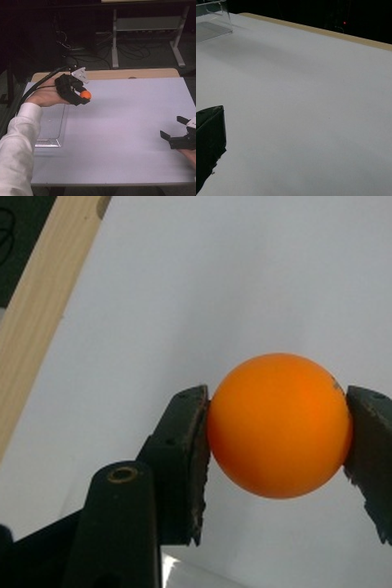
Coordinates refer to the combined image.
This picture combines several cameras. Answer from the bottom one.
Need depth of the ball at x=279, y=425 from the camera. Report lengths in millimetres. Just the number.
74
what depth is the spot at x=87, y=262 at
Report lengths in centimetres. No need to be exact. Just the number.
40
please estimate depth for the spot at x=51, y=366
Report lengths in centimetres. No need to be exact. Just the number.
38
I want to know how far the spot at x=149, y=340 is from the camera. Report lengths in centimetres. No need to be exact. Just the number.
34
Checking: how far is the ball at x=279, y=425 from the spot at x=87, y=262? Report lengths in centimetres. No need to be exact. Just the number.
38
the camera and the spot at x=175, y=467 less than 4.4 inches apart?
yes
